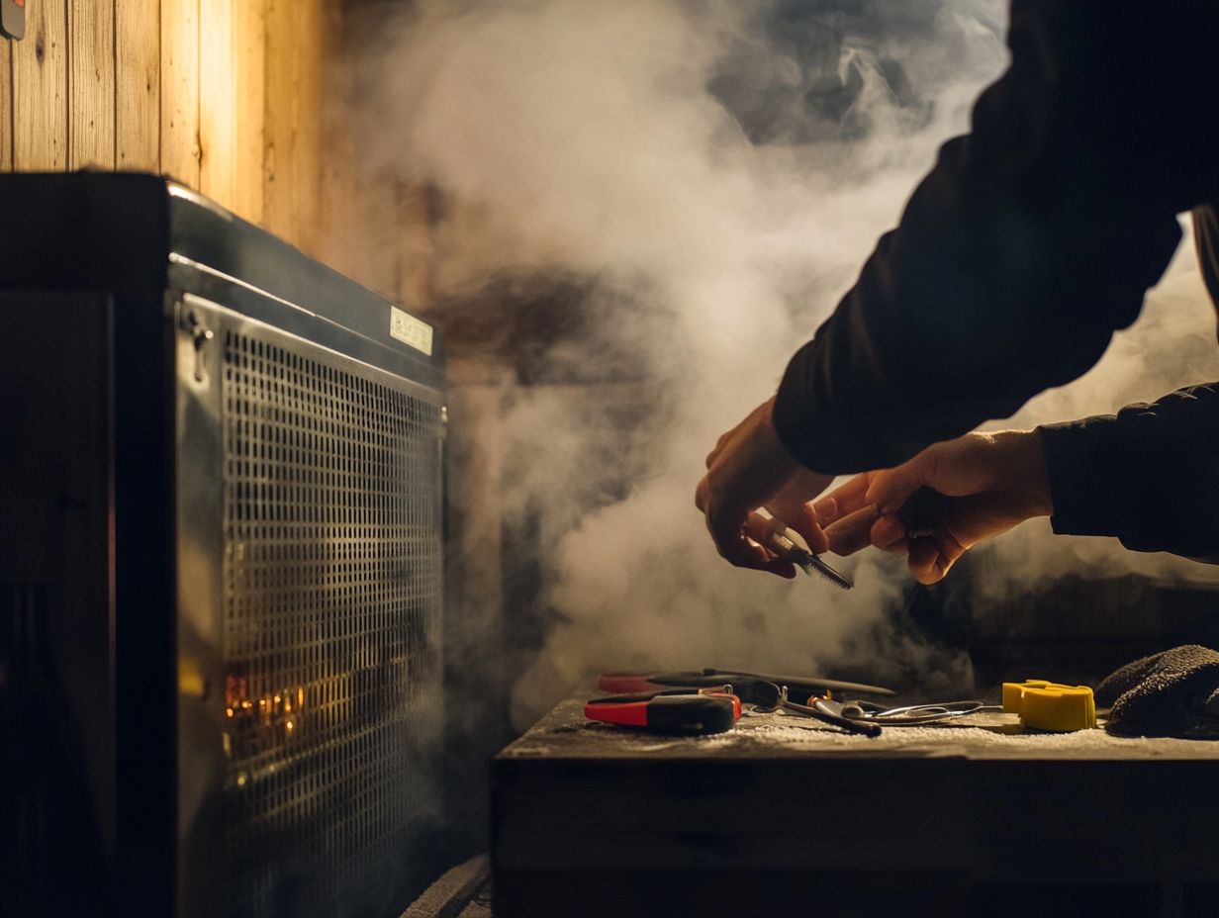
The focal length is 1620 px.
Is the breadth of the yellow plastic tool @ (1051, 704) smaller than 0.2 feet?
(A) Yes
(B) No
Answer: A
How far off is the red-handled tool @ (669, 711) from whoever took this picture?
(A) 4 feet
(B) 2 feet
Answer: A
